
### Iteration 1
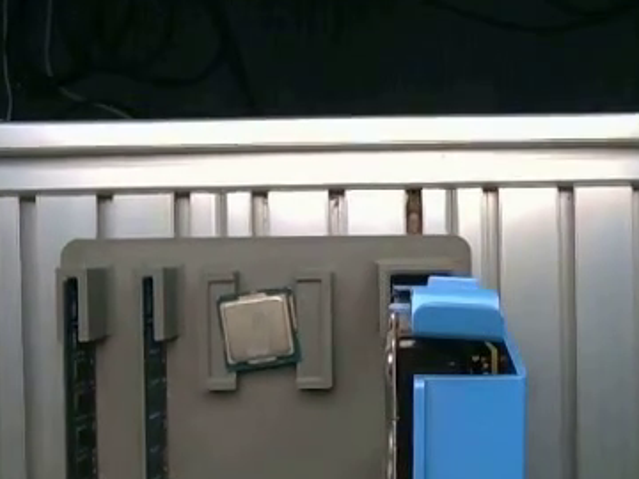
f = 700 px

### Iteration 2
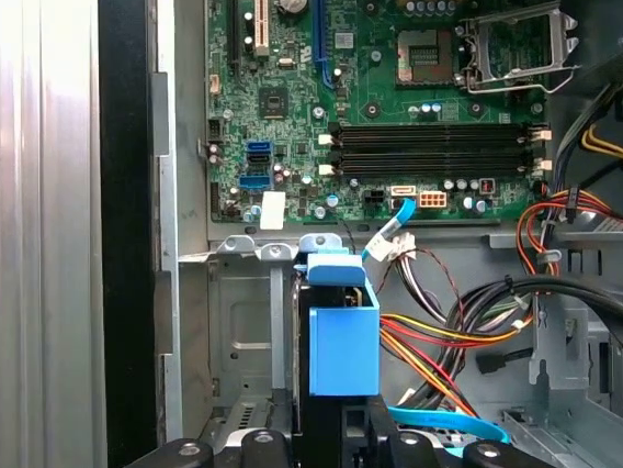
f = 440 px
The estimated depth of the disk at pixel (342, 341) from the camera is 12 centimetres.
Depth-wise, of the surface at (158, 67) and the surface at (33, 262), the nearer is the surface at (158, 67).
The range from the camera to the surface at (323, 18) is 31 centimetres.
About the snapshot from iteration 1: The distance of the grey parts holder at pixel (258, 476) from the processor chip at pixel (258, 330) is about 8 centimetres.
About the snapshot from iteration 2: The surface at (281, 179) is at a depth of 30 centimetres.
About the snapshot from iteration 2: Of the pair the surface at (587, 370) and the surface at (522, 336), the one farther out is the surface at (522, 336).
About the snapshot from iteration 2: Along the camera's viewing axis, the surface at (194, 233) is 29 centimetres out.
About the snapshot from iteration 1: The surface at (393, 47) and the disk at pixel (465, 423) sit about 116 centimetres from each other.
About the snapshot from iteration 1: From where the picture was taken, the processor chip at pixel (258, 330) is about 35 centimetres away.
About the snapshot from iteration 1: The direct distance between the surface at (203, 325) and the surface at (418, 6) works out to 99 centimetres.
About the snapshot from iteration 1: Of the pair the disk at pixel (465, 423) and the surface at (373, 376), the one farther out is the surface at (373, 376).
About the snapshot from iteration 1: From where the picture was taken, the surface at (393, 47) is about 122 centimetres away.
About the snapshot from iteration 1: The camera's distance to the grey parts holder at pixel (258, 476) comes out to 36 centimetres.
